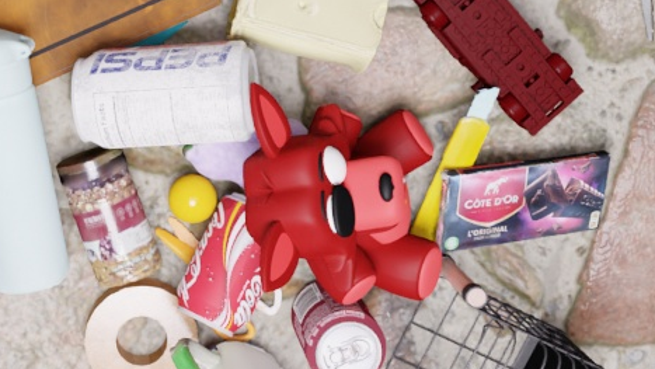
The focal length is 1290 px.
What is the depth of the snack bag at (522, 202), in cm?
107.0
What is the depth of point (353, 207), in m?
0.928
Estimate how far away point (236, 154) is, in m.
1.037
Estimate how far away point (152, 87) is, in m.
0.962
